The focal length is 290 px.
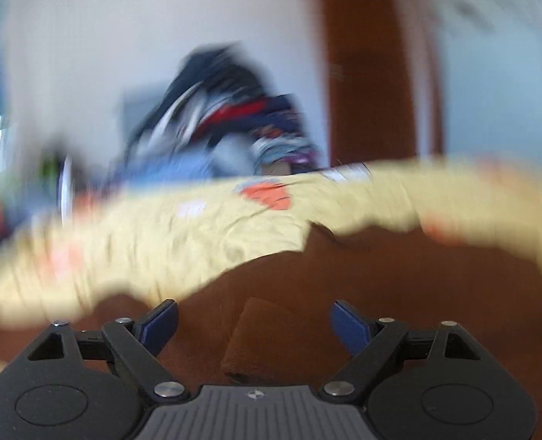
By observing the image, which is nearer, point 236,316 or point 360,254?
point 236,316

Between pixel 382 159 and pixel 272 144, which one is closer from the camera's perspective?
pixel 272 144

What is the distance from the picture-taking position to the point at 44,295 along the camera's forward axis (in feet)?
0.997

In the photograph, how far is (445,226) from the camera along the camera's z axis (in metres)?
0.363

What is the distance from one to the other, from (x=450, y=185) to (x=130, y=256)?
0.598 metres

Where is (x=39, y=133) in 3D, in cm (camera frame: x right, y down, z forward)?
(-217.3, -86.5, 202.3)

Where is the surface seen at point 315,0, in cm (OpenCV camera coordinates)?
(39.2, -182.2, 188.7)

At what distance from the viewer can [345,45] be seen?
2.046 metres

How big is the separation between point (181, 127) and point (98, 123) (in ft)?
3.873

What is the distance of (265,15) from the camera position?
6.375 ft

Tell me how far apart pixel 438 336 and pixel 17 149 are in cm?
267.3

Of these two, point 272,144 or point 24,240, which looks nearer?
point 24,240

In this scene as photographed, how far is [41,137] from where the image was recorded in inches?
80.71

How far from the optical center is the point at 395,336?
85 mm

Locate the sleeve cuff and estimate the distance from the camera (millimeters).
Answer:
(259, 337), 222 millimeters

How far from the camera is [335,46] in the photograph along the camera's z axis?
204.7 cm

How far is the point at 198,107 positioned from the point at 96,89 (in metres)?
1.235

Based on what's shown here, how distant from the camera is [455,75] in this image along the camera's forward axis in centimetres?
106.7
